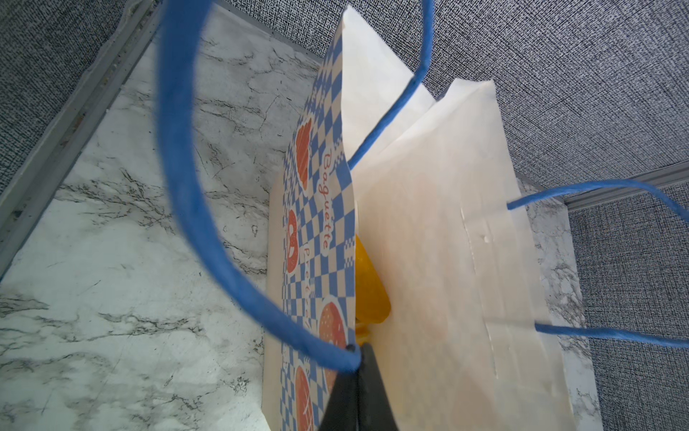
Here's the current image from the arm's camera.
Q: Compared with the spot at pixel <221, 382>, is the spot at pixel <279, 332> farther from the camera? True or false?
A: false
Q: From this vantage point, how far off is the spot at pixel <90, 84> in inches?
A: 12.2in
Q: How far into the scene is the spot at pixel <127, 143>, counting from the camera in inches?
A: 11.7in
